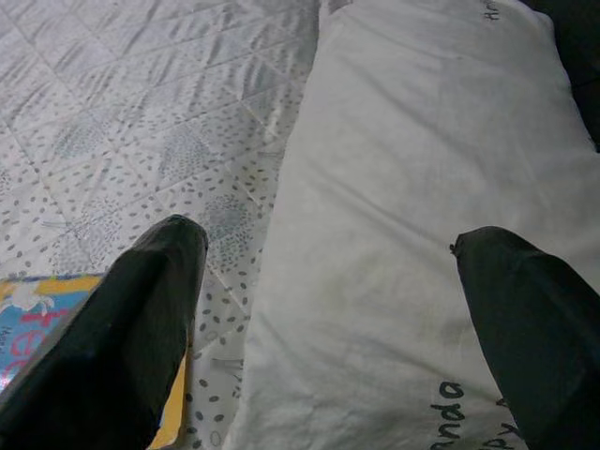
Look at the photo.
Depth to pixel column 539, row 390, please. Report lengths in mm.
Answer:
around 71 millimeters
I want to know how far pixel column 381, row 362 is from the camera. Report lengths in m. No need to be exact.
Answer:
around 0.26 meters
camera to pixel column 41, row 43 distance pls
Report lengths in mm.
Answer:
around 651 millimeters
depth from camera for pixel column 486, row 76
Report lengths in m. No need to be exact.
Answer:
around 0.36 meters
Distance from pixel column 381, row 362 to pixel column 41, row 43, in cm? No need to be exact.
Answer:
around 75 centimeters
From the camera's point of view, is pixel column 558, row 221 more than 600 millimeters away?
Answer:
no
